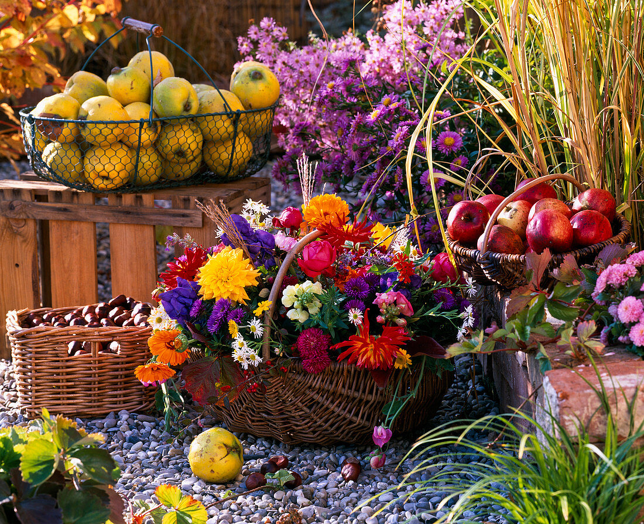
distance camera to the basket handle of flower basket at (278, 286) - 1.61 m.
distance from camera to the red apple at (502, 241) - 1.62 m.
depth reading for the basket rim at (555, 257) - 1.59 m.
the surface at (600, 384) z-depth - 1.34 m.
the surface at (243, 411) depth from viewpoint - 1.73 m.
